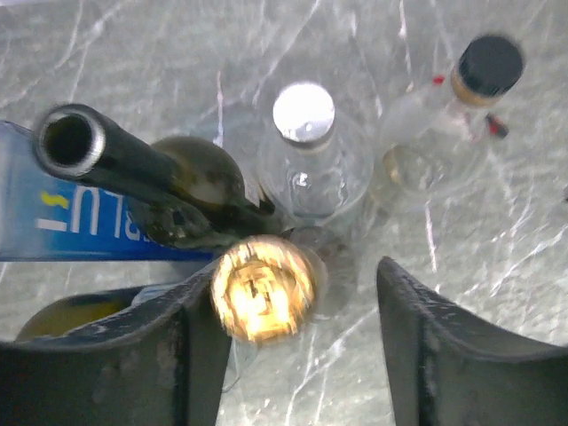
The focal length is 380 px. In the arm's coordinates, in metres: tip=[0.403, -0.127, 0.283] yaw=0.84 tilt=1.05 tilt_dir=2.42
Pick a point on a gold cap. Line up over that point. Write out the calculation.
Gold cap: pixel (264, 284)
Where the gripper would land: (309, 260)
Gap right in the image ~ -0.010 m
Gap up in the image ~ -0.009 m
Image right, in the arm's axes = (cos(yaw), sin(yaw)) = (cos(0.84), sin(0.84)) = (0.667, 0.745)
Image up, in the arm's axes = (-sin(yaw), cos(yaw)) = (-0.745, 0.667)
Move = gap right * image right + gap up * image up = -0.010 * (0.667, 0.745) + (-0.009) * (-0.745, 0.667) = (0.000, -0.013) m
Target = tip + move = (0.403, -0.127) + (0.000, -0.013) = (0.403, -0.140) m
Length of the move = sqrt(0.000**2 + (-0.013)**2) = 0.013 m
Lined up before moving (within 0.02 m)? 0.013 < 0.02, so yes
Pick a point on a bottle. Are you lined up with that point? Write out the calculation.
Bottle: pixel (177, 175)
Where the gripper would land: (309, 260)
Gap right in the image ~ -0.073 m
Gap up in the image ~ 0.046 m
Image right, in the arm's axes = (cos(yaw), sin(yaw)) = (cos(0.84), sin(0.84)) = (0.667, 0.745)
Image up, in the arm's axes = (-sin(yaw), cos(yaw)) = (-0.745, 0.667)
Move = gap right * image right + gap up * image up = -0.073 * (0.667, 0.745) + 0.046 * (-0.745, 0.667) = (-0.083, -0.024) m
Target = tip + move = (0.403, -0.127) + (-0.083, -0.024) = (0.320, -0.151) m
Length of the move = sqrt((-0.083)**2 + (-0.024)**2) = 0.086 m
Lined up (within 0.02 m)? 0.086 >= 0.02, so no
